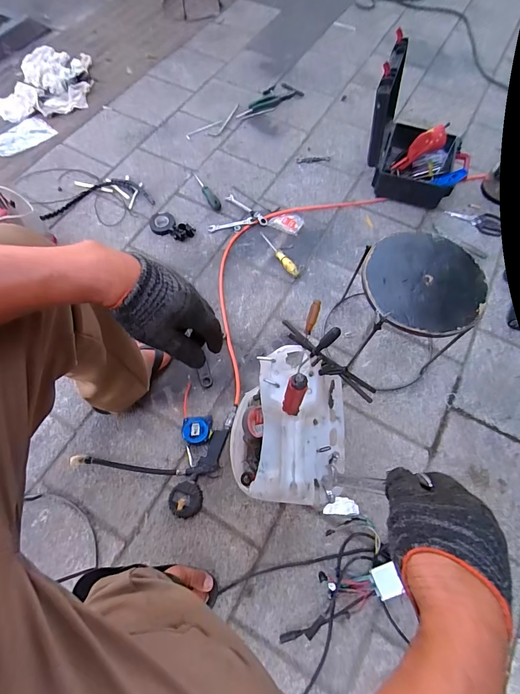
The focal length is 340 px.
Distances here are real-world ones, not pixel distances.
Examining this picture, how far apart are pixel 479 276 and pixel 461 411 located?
1.143ft

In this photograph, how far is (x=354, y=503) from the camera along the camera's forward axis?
745mm

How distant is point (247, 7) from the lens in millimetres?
1628

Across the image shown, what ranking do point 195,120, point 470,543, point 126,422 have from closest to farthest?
1. point 470,543
2. point 126,422
3. point 195,120

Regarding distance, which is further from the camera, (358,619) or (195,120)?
(195,120)

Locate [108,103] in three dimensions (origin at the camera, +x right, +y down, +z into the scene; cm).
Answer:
(-56.3, -90.5, 125.6)

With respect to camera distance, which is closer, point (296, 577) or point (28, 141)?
point (296, 577)

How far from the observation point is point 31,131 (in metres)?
1.182

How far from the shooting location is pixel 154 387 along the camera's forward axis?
848 mm

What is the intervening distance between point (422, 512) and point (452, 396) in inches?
26.21

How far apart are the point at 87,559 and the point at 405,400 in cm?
79.1

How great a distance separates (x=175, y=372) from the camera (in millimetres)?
858

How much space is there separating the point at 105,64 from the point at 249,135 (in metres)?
0.681

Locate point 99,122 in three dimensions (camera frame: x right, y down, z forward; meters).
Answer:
(-0.589, -0.824, 1.239)

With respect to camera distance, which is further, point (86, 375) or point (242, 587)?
point (242, 587)

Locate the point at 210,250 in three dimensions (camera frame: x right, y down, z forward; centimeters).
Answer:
(-14.8, -29.0, 101.4)

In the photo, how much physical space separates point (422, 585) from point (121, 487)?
0.682 m

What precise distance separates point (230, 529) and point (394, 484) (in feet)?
1.678

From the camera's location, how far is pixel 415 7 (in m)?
1.640

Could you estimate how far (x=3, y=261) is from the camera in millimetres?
302

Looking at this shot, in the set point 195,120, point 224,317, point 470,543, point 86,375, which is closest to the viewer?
point 470,543

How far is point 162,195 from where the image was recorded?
3.623 feet

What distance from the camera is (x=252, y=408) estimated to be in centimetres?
75.4
